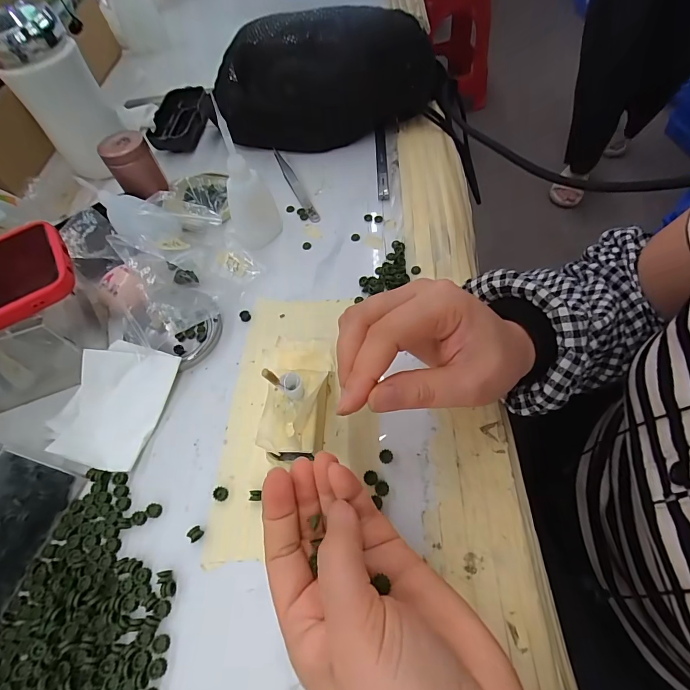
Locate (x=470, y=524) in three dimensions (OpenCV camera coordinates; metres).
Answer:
(0.076, 0.109, 0.228)

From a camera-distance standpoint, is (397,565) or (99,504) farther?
(99,504)

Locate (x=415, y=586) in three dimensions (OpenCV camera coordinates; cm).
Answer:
(3.2, 10.8, 16.8)

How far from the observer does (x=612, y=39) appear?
98.2 cm

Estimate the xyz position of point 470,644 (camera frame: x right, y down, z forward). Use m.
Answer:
(0.049, 0.116, 0.145)

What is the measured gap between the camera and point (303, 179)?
0.411 meters

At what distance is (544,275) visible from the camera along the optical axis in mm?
308

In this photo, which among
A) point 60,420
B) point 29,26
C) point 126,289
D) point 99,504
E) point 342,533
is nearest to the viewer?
point 342,533

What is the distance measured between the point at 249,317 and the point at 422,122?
31.0 centimetres

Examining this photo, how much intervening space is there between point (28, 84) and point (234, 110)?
0.623 ft

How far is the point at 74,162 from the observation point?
440 millimetres

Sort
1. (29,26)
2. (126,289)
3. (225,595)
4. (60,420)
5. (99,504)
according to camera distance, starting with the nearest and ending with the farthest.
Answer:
(225,595), (99,504), (60,420), (126,289), (29,26)

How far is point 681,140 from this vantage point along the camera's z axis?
1.561 meters

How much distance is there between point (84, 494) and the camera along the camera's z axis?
257 mm

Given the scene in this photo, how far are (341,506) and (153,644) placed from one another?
141mm

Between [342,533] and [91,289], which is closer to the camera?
[342,533]

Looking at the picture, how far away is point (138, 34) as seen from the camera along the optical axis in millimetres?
647

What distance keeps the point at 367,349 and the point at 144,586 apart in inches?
7.72

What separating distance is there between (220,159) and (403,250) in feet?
0.922

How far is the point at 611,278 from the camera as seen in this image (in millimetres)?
308

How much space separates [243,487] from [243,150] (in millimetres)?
387

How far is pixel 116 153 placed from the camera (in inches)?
14.37

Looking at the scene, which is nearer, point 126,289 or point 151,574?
point 151,574
